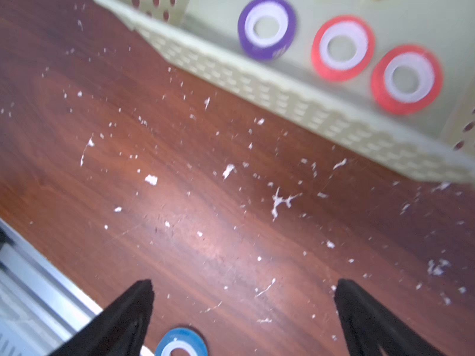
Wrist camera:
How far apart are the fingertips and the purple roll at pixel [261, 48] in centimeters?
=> 20.2 cm.
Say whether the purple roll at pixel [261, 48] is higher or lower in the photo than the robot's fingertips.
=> Higher.
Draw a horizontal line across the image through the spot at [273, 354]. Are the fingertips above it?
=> Yes.
